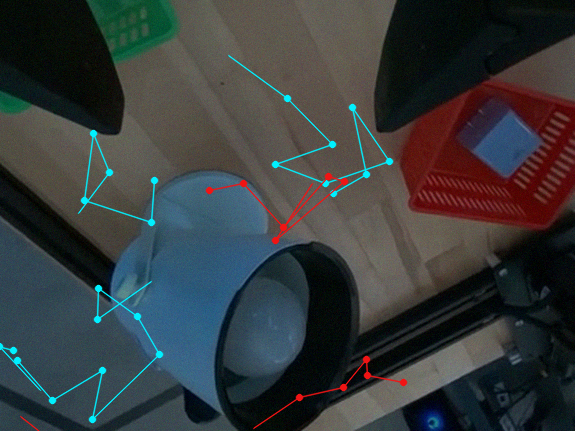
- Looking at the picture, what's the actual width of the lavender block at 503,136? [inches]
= 2.3
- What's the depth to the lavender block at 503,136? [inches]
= 14.5
